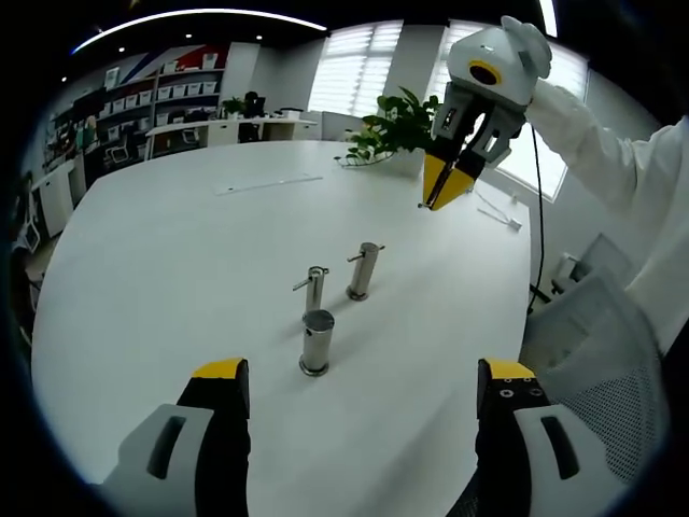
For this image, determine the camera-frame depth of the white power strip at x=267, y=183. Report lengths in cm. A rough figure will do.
Estimated at 48 cm.

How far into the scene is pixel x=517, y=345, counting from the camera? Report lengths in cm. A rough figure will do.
It's 25 cm away.

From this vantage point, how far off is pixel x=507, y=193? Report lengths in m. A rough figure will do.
Close to 1.86 m.

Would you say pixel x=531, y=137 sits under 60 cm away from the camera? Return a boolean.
False

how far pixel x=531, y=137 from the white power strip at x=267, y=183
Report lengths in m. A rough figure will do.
It's about 2.40 m.

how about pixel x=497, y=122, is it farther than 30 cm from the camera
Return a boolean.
False

